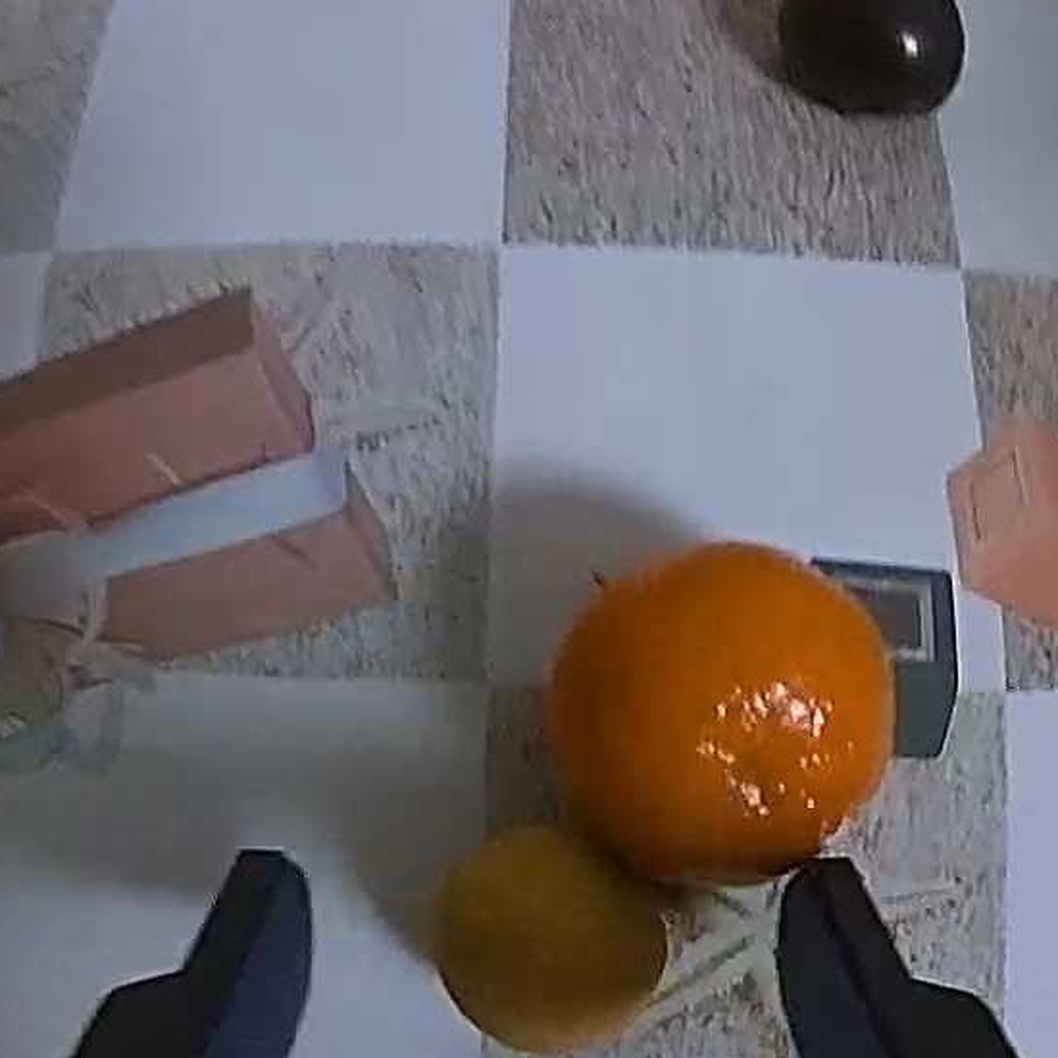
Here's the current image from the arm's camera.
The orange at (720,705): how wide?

Roughly 3.7 centimetres

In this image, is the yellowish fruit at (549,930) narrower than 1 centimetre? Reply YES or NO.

NO

